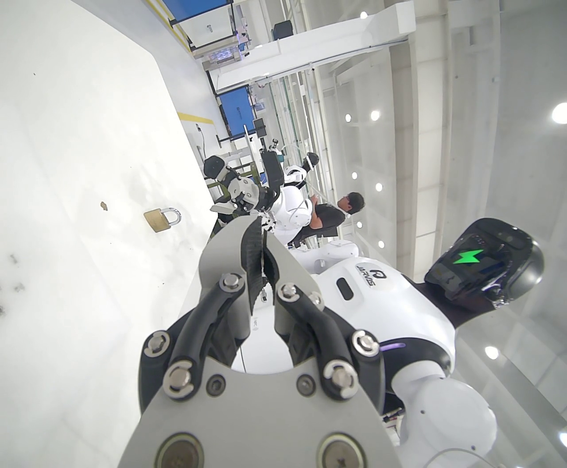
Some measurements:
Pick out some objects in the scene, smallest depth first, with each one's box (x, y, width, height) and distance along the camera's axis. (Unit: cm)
- white humanoid robot: [119, 216, 425, 252], 6.5 cm
- brass padlock: [144, 207, 38, 26], 40.9 cm
- white humanoid robot: [204, 151, 114, 94], 51.5 cm
- black monitor: [272, 20, 21, 20], 395.7 cm
- black monitor: [253, 118, 14, 20], 472.3 cm
- blue panel: [219, 87, 35, 49], 487.2 cm

